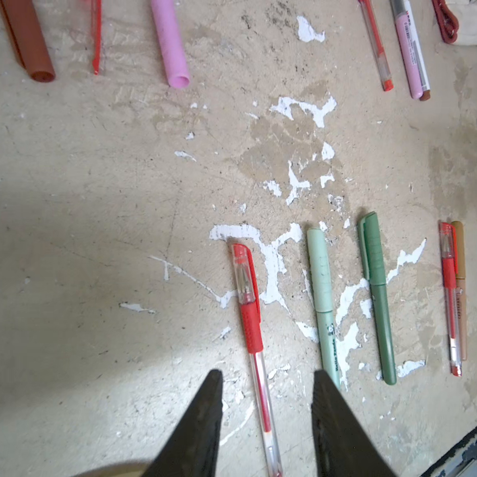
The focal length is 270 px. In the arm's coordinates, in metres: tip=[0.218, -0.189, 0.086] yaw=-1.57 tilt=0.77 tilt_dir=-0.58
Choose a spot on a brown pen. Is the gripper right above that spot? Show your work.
Brown pen: at (456, 224)
Going straight down, the gripper lands at: (203, 344)
Offset right in the image ≈ 0.270 m
Offset up in the image ≈ 0.093 m
Image right, in the arm's axes = (cos(yaw), sin(yaw)) = (cos(-1.57), sin(-1.57)) = (0.001, -1.000)
Image up, in the arm's axes = (-sin(yaw), cos(yaw)) = (1.000, 0.001)
Move = offset right · image right + offset up · image up = 0.270 · (0.001, -1.000) + 0.093 · (1.000, 0.001) = (0.093, -0.270) m
New position = tip + move = (0.218, -0.189) + (0.093, -0.270) = (0.311, -0.459) m
Distance to move = √(0.093² + (-0.270)²) = 0.286 m
Lined up (within 0.02 m)? 0.286 ≥ 0.02, so no
